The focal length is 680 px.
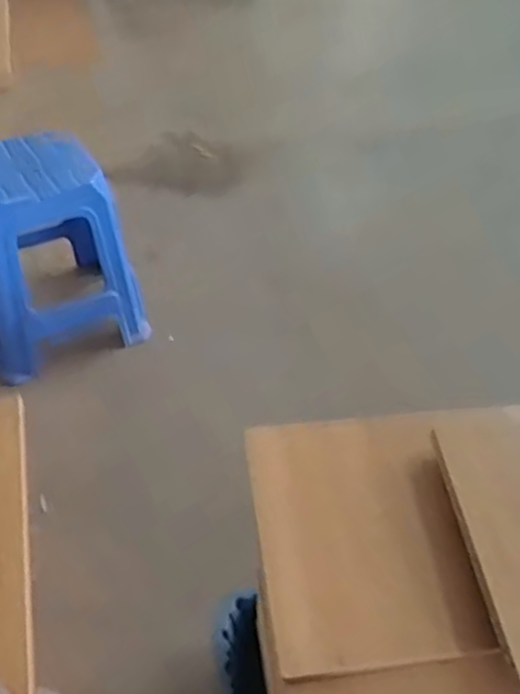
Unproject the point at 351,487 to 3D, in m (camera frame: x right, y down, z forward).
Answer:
(0.113, 0.173, 0.840)

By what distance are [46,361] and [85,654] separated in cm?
65.4

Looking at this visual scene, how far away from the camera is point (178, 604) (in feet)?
4.868

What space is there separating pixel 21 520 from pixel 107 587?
1185 mm

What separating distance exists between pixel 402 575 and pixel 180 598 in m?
0.836

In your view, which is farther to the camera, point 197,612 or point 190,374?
point 190,374

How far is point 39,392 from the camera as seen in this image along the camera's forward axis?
1.591 meters

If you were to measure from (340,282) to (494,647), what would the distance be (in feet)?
3.699

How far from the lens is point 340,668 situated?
2.255ft

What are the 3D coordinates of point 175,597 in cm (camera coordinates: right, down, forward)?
(-18.3, 54.6, 148.9)

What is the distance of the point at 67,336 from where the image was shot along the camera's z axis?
1636mm

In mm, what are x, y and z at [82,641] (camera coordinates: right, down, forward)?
(-384, 635, 1479)

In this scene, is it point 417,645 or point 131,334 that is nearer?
point 417,645

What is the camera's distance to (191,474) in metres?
1.509

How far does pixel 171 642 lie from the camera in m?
1.454

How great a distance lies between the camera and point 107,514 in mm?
1533

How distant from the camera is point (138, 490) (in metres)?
1.539

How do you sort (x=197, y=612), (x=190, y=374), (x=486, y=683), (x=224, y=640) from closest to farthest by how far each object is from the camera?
(x=486, y=683), (x=224, y=640), (x=197, y=612), (x=190, y=374)

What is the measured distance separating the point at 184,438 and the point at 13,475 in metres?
1.079

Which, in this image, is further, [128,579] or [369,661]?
[128,579]

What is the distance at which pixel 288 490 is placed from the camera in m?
0.803

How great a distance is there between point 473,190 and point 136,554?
105.1 centimetres

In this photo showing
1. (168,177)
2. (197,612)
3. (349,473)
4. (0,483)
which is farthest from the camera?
(168,177)
